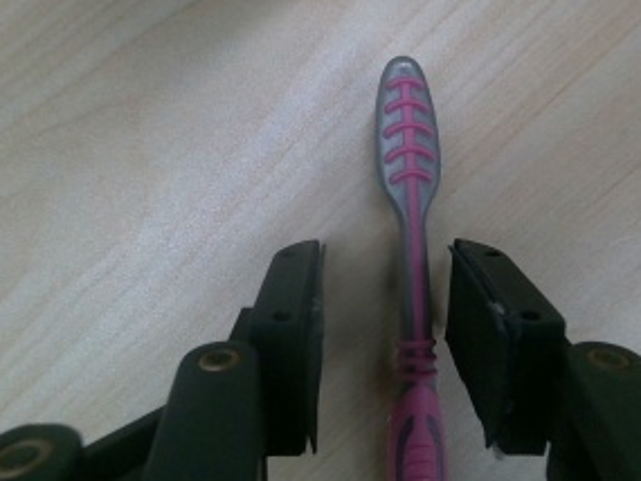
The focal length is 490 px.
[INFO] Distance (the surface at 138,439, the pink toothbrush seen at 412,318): 5.4 cm
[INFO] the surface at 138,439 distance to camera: 6.5 cm
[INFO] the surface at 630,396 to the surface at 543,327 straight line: 1.4 cm
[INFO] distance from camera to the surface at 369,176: 11.4 cm
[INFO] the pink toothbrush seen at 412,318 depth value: 9.7 cm
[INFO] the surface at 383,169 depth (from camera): 9.8 cm
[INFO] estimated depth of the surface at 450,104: 11.4 cm
